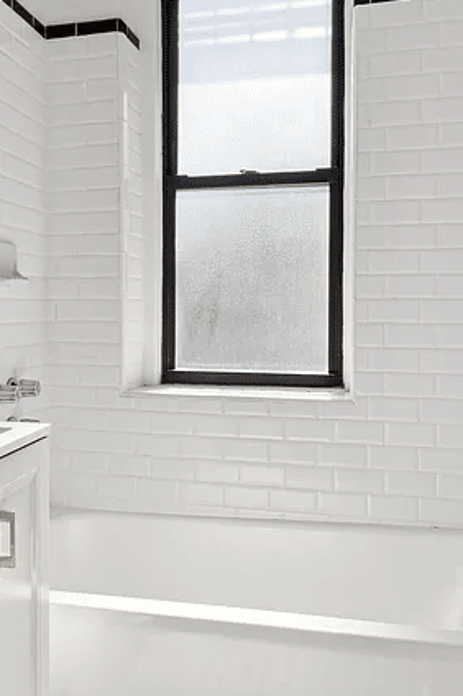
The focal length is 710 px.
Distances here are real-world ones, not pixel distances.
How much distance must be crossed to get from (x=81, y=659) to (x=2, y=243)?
127cm

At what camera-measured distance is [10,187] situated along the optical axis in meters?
2.36

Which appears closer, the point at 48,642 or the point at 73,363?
the point at 48,642

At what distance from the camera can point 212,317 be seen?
2.88 m

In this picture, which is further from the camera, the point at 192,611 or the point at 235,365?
the point at 235,365

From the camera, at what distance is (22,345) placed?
8.14 feet

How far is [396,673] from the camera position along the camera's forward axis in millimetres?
1596

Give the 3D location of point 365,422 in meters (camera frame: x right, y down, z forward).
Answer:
(0.47, 0.26, 2.55)

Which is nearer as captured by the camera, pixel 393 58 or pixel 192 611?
pixel 192 611

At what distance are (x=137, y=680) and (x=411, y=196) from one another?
68.4 inches

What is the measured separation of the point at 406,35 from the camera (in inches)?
95.1

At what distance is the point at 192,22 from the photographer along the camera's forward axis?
2853mm

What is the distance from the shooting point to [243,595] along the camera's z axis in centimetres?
254

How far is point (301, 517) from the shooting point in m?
2.59

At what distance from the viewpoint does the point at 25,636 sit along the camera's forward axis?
1513 millimetres

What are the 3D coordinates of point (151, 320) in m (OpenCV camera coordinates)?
(-0.33, -0.11, 2.89)

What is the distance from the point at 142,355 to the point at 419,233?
1.17 m

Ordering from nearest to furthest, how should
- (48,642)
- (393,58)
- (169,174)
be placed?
(48,642), (393,58), (169,174)

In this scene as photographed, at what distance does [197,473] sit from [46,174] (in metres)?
1.28

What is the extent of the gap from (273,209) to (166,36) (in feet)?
2.81

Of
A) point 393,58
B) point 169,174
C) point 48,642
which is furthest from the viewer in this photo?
point 169,174

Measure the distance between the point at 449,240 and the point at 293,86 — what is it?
901mm

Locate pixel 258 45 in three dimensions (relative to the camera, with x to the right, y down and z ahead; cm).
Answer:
(11, -122, 281)
